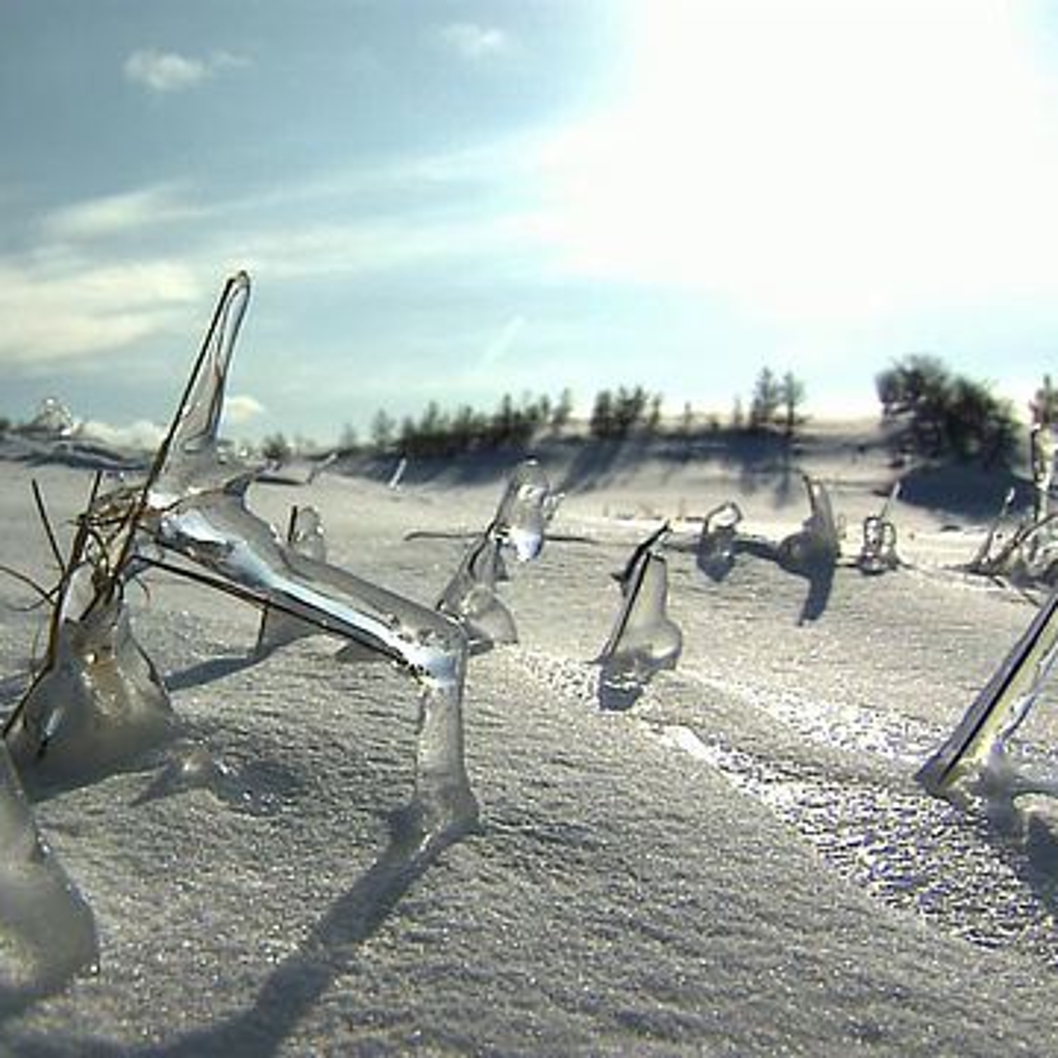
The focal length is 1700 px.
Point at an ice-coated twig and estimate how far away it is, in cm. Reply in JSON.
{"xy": [289, 580], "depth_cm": 58.0}
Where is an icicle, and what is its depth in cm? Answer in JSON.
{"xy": [1009, 692], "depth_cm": 69.8}
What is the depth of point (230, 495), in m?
0.61
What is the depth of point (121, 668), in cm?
63.7
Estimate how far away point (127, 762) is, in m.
0.61
